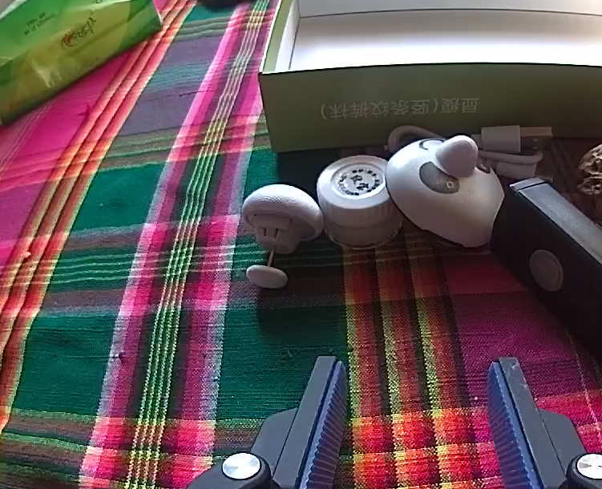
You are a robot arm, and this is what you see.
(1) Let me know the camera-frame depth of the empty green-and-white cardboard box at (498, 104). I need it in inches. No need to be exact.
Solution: ~7in
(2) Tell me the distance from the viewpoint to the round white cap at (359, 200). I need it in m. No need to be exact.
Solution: ~0.15m
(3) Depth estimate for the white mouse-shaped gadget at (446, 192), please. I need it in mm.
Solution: ~142mm
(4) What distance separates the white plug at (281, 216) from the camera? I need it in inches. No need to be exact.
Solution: ~6in
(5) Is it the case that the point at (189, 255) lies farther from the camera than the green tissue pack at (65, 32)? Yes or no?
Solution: no
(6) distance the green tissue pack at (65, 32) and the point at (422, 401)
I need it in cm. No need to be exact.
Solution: ~30cm
